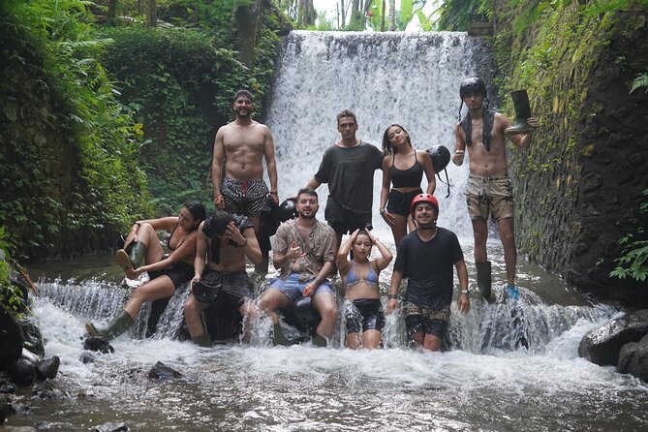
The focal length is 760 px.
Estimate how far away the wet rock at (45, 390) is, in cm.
514.1
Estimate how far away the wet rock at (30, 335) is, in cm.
623.0
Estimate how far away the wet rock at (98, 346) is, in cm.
655.1
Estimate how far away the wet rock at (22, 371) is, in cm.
536.3
